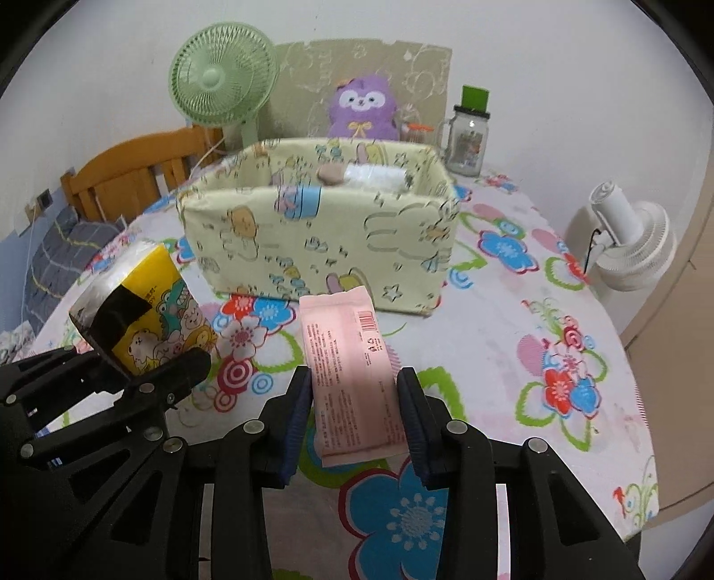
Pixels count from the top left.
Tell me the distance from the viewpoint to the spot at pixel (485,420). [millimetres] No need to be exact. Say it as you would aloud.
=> one hundred fifty-one millimetres
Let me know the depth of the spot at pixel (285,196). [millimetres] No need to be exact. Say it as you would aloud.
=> one hundred forty-seven millimetres
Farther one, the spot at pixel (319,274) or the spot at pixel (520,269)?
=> the spot at pixel (520,269)
